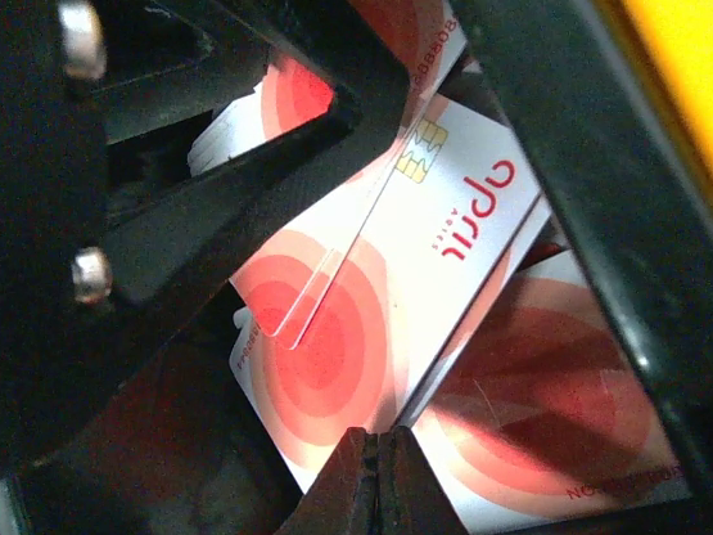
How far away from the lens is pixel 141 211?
65 millimetres

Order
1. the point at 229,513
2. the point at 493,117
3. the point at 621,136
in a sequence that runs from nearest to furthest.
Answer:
the point at 621,136 → the point at 493,117 → the point at 229,513

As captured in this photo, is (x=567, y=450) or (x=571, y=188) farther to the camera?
(x=567, y=450)

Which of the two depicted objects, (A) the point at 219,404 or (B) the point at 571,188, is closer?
(B) the point at 571,188

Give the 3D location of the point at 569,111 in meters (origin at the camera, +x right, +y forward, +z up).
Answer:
(0.016, 0.037, 0.012)

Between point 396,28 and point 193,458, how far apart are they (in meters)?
0.10

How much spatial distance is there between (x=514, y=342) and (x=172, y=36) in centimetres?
9.4

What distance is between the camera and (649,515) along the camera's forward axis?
3.74 inches

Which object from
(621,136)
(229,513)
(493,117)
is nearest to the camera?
(621,136)

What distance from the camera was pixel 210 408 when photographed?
126 mm

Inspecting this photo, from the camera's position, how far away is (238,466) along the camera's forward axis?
12.3 centimetres

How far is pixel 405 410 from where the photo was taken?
3.80 inches

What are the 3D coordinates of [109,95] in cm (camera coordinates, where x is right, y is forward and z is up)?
(-4.9, 10.1, 3.4)

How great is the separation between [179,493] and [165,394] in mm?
23

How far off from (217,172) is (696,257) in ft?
0.19

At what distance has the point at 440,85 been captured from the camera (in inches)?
3.91

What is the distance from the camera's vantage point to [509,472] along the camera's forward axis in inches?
4.21

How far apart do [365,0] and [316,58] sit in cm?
5.2

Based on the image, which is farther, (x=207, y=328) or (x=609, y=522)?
(x=207, y=328)

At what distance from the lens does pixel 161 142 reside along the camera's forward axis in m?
0.15

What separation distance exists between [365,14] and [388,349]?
72 millimetres

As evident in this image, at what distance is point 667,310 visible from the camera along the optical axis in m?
0.03

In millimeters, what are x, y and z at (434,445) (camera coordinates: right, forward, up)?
(18, 113, -40)
